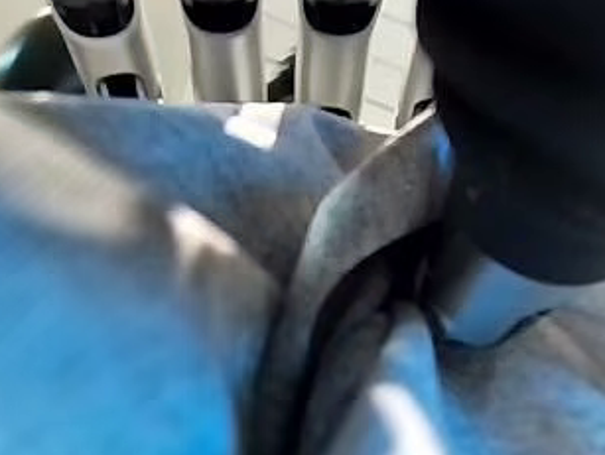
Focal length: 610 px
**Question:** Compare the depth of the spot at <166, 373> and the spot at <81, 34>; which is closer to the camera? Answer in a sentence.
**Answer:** Between the spot at <81, 34> and the spot at <166, 373>, the nearer to the camera turns out to be the spot at <166, 373>.

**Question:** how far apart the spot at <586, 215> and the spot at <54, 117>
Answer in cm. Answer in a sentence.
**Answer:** From the spot at <586, 215> to the spot at <54, 117> it is 7.8 cm.

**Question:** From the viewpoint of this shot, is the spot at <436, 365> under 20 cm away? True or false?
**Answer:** True

